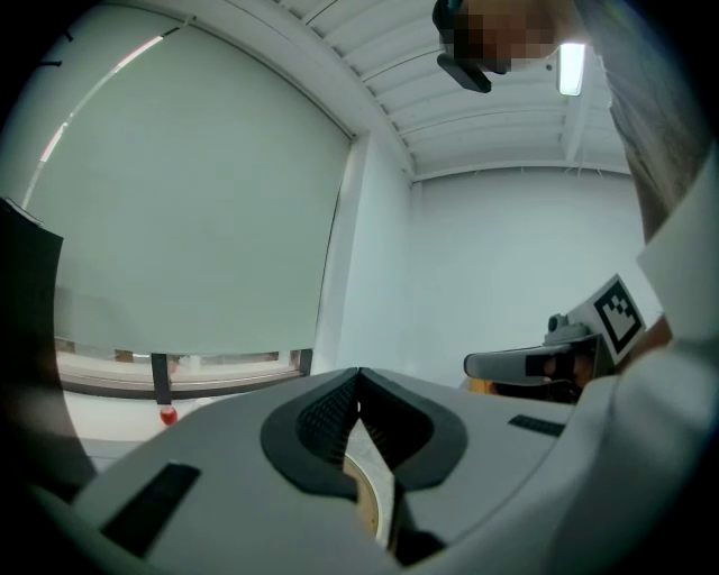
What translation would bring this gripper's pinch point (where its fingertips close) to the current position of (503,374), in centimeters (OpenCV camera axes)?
(12.2, 2.6, 0.6)

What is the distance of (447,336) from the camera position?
155.7 cm

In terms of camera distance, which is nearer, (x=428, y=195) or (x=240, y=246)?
(x=240, y=246)

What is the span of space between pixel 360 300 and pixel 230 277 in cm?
78.8

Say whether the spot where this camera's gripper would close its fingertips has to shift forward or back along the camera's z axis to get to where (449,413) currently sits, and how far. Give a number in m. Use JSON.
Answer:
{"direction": "back", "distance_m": 0.056}

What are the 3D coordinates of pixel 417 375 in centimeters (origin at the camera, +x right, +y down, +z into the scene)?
(61.1, 95.5, 164.2)

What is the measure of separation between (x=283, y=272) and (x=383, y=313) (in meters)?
0.88

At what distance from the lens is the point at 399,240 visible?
5.484ft

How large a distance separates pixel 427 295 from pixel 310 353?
1279 mm

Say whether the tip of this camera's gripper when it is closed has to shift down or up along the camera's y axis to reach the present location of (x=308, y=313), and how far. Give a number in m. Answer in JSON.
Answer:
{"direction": "down", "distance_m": 0.127}

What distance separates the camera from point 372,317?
1304 millimetres

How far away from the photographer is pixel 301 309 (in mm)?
1032

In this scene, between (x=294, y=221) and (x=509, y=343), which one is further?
(x=509, y=343)

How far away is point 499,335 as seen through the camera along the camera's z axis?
1.29m

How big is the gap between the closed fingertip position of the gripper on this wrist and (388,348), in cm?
153.7

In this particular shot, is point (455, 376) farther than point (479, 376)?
Yes

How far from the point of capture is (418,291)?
179.4 centimetres

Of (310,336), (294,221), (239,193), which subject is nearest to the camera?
(239,193)

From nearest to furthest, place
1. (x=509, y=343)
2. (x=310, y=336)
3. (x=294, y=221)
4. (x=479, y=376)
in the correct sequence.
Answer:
(x=479, y=376) → (x=294, y=221) → (x=310, y=336) → (x=509, y=343)

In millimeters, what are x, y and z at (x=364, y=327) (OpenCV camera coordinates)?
(33, 302, 1226)

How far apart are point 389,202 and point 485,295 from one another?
1.29 m

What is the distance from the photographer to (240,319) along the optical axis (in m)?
0.73

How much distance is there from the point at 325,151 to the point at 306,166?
0.28 metres

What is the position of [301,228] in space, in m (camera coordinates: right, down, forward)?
(-0.366, -0.364, 1.005)

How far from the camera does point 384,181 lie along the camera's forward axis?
1.42 metres

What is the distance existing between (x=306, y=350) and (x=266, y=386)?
1.199 ft

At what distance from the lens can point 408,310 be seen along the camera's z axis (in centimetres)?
183.2
